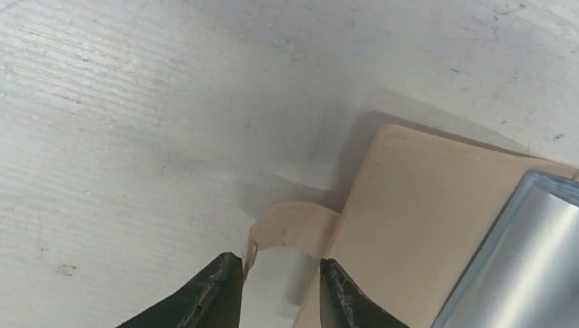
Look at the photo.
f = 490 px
Measure the strap @ <293, 223> to the surface at <162, 145>, straight line. 6.1 centimeters
Which is the far one, the strap @ <293, 223> or the surface at <235, 285>? The strap @ <293, 223>
The surface at <206, 104>: less than 40 centimeters from camera? Yes
